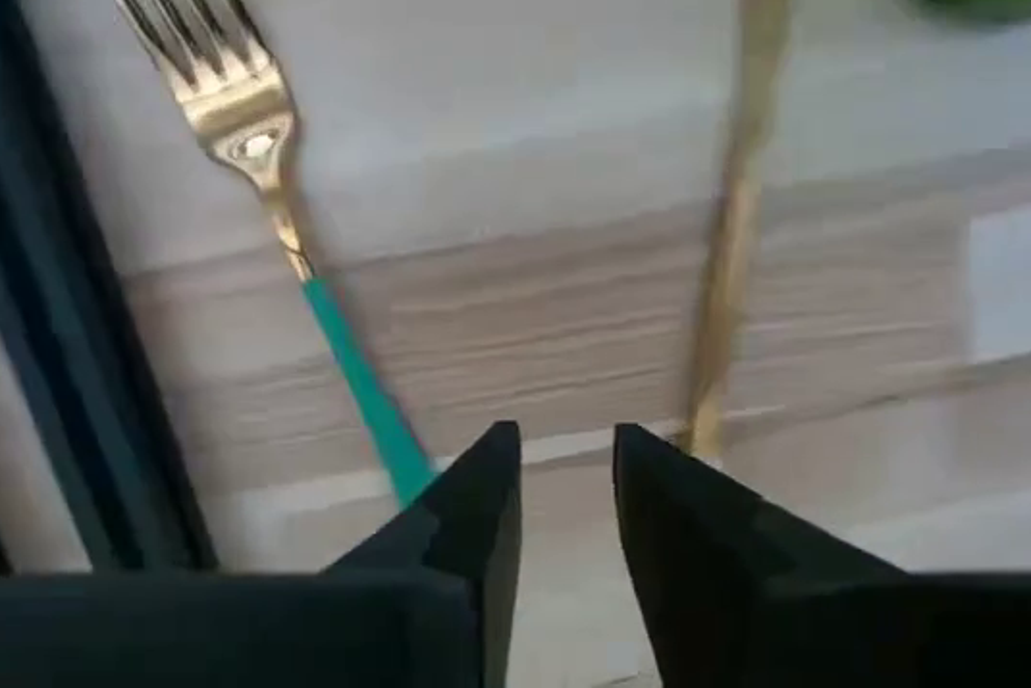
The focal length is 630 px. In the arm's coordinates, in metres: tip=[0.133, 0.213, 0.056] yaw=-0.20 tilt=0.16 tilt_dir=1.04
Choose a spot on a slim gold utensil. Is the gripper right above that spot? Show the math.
Slim gold utensil: at (752, 72)
Where the gripper would land: (543, 370)
Offset right in the picture ≈ 0.054 m
Offset up in the picture ≈ 0.078 m
Picture right, in the arm's axes = (cos(yaw), sin(yaw)) = (cos(-0.20), sin(-0.20)) = (0.980, -0.199)
Picture up, in the arm's axes = (-sin(yaw), cos(yaw)) = (0.199, 0.980)
Move = offset right * picture right + offset up * picture up = 0.054 * (0.980, -0.199) + 0.078 * (0.199, 0.980) = (0.068, 0.066) m
New position = tip + move = (0.133, 0.213) + (0.068, 0.066) = (0.201, 0.279) m
Length of the move = sqrt(0.068^2 + 0.066^2) = 0.095 m
Lined up (within 0.02 m)? 0.095 >= 0.02, so no
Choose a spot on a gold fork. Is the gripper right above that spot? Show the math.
Gold fork: at (199, 35)
Where the gripper would land: (543, 370)
Offset right in the picture ≈ -0.082 m
Offset up in the picture ≈ 0.084 m
Picture right, in the arm's axes = (cos(yaw), sin(yaw)) = (cos(-0.20), sin(-0.20)) = (0.980, -0.199)
Picture up, in the arm's axes = (-sin(yaw), cos(yaw)) = (0.199, 0.980)
Move = offset right * picture right + offset up * picture up = -0.082 * (0.980, -0.199) + 0.084 * (0.199, 0.980) = (-0.064, 0.099) m
New position = tip + move = (0.133, 0.213) + (-0.064, 0.099) = (0.069, 0.312) m
Length of the move = sqrt((-0.064)^2 + 0.099^2) = 0.118 m
Lined up (within 0.02 m)? 0.118 >= 0.02, so no
